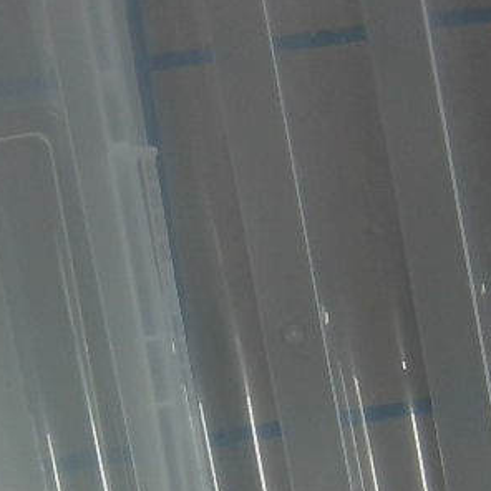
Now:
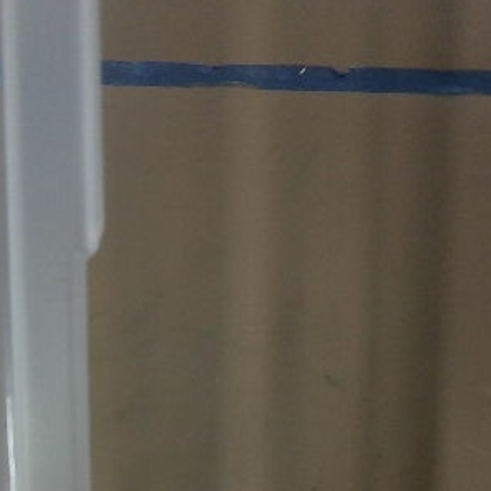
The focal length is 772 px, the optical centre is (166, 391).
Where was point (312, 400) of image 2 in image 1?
[361, 249]
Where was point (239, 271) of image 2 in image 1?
[296, 171]
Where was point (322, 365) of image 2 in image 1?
[363, 224]
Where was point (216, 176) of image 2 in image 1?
[269, 112]
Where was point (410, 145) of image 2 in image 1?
[390, 70]
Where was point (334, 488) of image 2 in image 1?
[387, 307]
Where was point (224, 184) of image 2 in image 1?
[275, 116]
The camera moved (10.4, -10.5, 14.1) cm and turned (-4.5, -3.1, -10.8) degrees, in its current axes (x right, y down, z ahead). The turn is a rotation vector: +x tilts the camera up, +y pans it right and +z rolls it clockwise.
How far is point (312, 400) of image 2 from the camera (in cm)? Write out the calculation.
Same point in image 1: (361, 249)
Lens distortion: small
Without the rotation = (361, 249) rotated by (4.5, 3.1, 10.8) degrees = (439, 227)
Disparity in y = 227 - 400 = -173 px
Pixels from centre = 227 - 391 = -164 px
Depth = (focal length * move down - pixels from centre * move ahead) / disparity = (772 * (-10.5) - (-164) * 14.1) / (-173) = (-8106 - (-2312.4)) / (-173) = -5793.6 / (-173) = 33.5 cm
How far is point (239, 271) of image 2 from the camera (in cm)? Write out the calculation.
Same point in image 1: (296, 171)
Lens distortion: small
Without the rotation = (296, 171) rotated by (4.5, 3.1, 10.8) degrees = (389, 135)
Disparity in x = 389 - 239 = 150 px
Pixels from centre = 389 - 166 = 223 px
Depth = (focal length * move right - pixels from centre * move ahead) / disparity = (772 * 10.4 - 223 * 14.1) / 150 = (8028.8 - 3144.3) / 150 = 4884.5 / 150 = 32.6 cm
